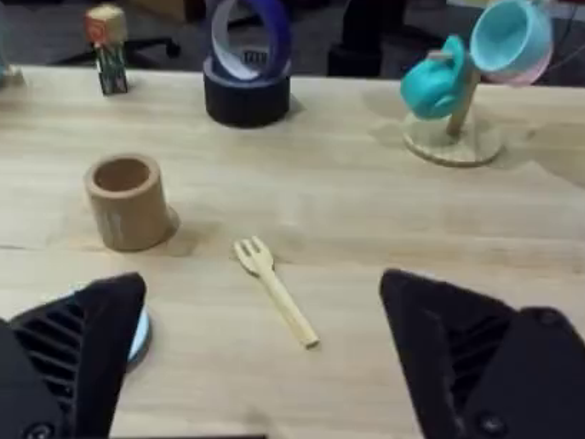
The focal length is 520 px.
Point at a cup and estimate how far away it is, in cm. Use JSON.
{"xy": [128, 200], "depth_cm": 38.9}
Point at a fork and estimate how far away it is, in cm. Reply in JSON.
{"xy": [275, 288], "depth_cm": 39.3}
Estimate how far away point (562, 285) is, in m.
0.403
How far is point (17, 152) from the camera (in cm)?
52.4
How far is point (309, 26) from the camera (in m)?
2.799
